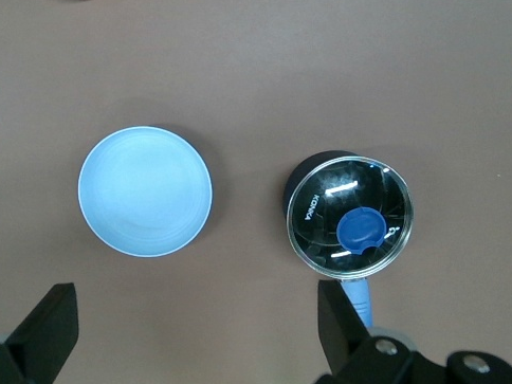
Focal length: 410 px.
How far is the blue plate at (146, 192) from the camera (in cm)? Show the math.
Actual span ≈ 18.6 cm
Opposite edges: (78, 192), (212, 192)
Span in pixels = 212 - 78 = 134 px
Depth = focal length · actual span / span in pixels = 410 · 18.6 / 134 = 56.9 cm
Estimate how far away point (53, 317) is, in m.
0.13
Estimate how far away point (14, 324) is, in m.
0.64
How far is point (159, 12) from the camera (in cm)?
58.2
